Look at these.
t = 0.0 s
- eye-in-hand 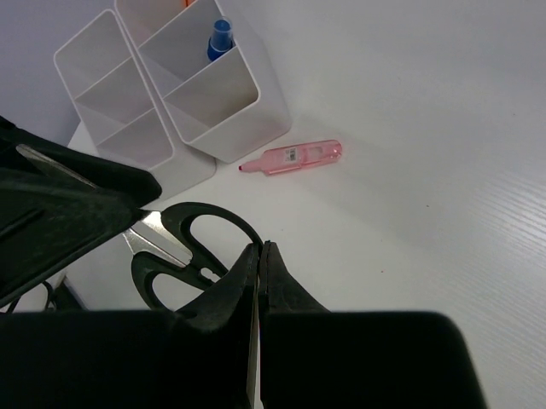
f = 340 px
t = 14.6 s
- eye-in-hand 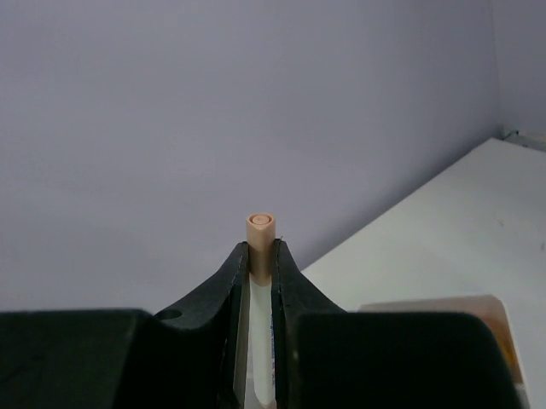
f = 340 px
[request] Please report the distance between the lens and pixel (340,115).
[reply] 44.5 cm
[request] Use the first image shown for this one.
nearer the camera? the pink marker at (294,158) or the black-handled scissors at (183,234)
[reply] the black-handled scissors
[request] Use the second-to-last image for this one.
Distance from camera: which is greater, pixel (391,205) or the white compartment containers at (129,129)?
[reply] the white compartment containers at (129,129)
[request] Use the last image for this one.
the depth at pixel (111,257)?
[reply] 41.7 cm
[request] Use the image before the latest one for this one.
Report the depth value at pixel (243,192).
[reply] 37.6 cm
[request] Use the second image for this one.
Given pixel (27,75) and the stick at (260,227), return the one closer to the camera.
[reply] the stick at (260,227)
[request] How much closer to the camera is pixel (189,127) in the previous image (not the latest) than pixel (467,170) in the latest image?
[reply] 13.1 cm
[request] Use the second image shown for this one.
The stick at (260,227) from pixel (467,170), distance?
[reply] 45.9 cm
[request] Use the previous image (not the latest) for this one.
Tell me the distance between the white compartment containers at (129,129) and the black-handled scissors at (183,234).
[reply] 25.1 cm
